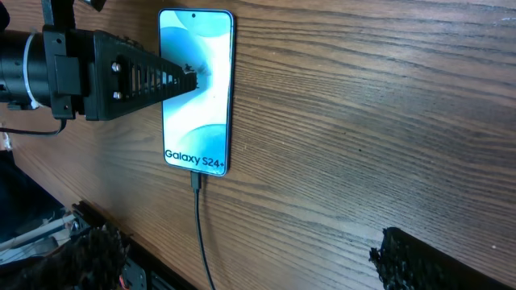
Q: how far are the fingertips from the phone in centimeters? about 20.8 cm
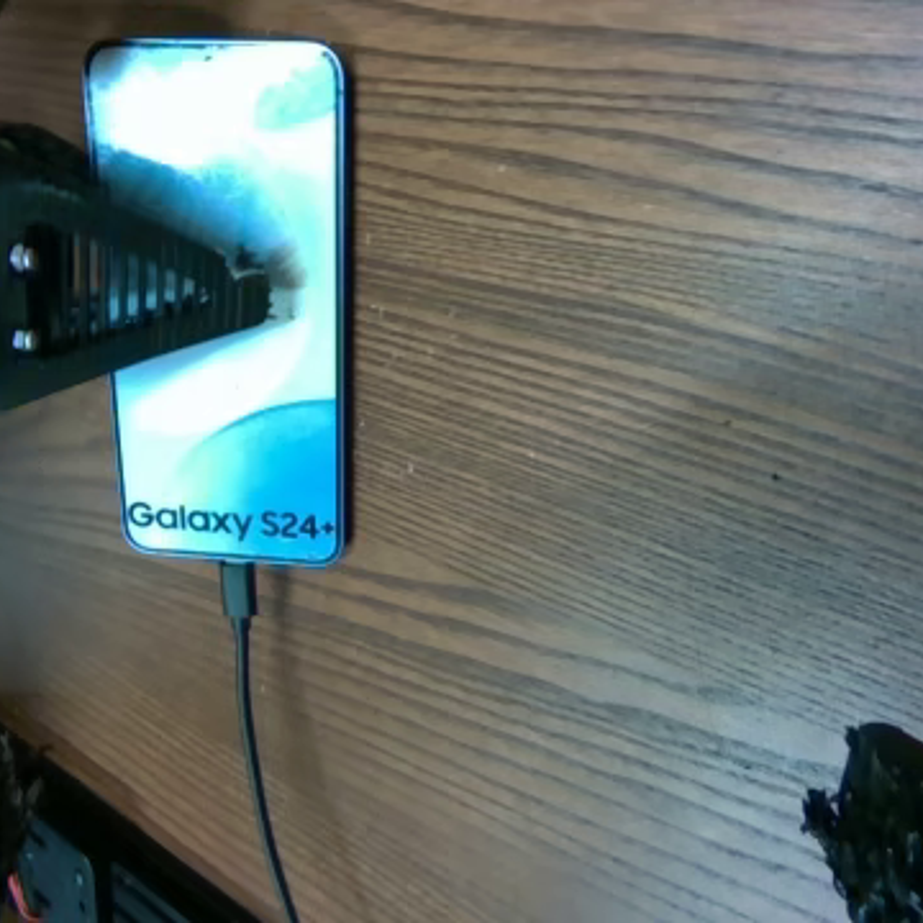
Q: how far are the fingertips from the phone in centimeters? about 20.7 cm
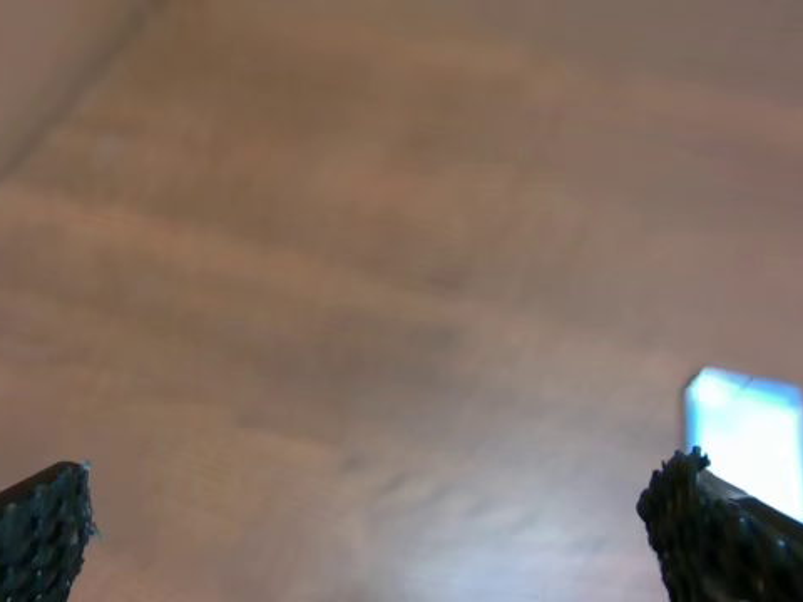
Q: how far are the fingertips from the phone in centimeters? about 43.3 cm
